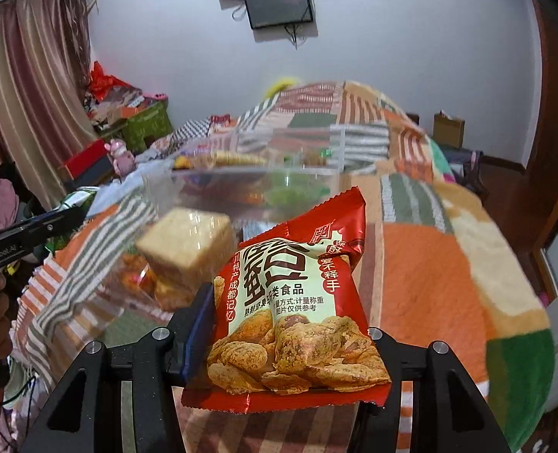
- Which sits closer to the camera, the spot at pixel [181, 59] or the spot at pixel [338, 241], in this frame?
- That's the spot at pixel [338, 241].
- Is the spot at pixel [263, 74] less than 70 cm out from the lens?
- no
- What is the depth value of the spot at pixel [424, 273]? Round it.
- The depth is 19 cm.
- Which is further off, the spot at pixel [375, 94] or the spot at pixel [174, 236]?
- It would be the spot at pixel [375, 94].
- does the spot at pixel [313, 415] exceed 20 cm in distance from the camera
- no
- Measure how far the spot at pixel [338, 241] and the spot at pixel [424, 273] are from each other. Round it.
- I'd say 14 cm.
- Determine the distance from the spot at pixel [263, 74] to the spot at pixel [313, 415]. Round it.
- Estimated: 172 cm.
